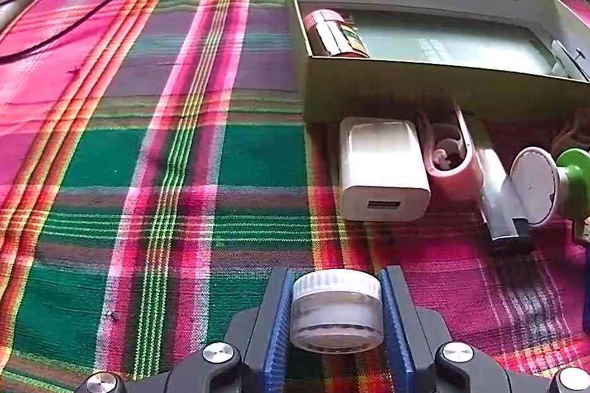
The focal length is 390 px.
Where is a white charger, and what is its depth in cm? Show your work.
Pixel: (384, 183)
Endpoints: (340, 169), (425, 168)
Apparent size = sqrt((425 - 340)**2 + (169 - 168)**2) = 85 px
Actual size ~ 3.2 cm
Depth = focal length * actual size / apparent size = 390 * 3.2 / 85 = 14.7 cm
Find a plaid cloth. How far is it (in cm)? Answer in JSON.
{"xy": [106, 194], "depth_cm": 14.4}
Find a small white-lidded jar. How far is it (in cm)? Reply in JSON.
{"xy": [335, 305], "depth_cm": 10.0}
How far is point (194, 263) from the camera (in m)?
0.13
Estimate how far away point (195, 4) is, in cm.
26.5
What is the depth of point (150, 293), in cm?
12.0
